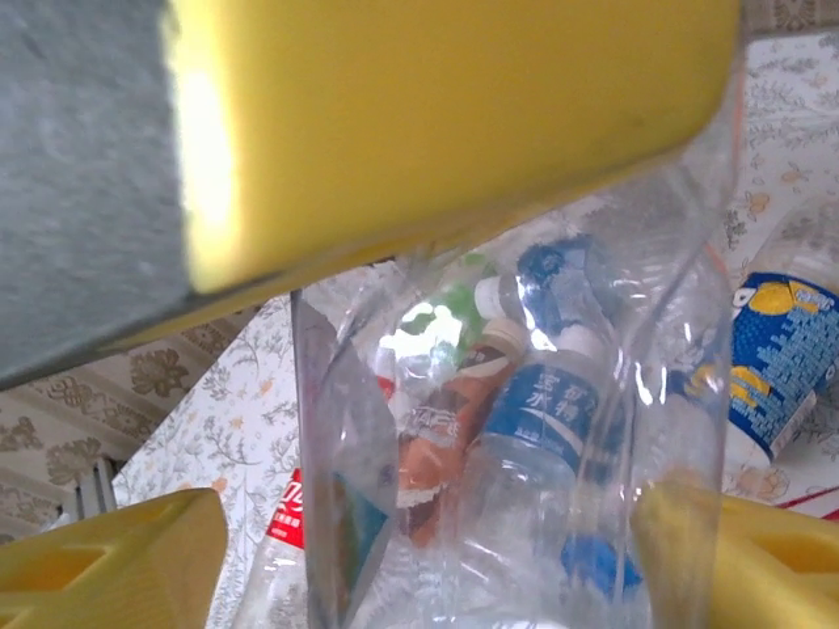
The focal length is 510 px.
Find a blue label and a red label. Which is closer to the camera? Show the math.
Blue label: pixel (784, 343), depth ≈ 22.4 cm
Red label: pixel (286, 523), depth ≈ 31.4 cm
Depths: 22.4 < 31.4
Closer: blue label
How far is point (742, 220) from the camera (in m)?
0.338
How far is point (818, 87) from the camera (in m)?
0.368
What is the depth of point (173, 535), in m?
0.076
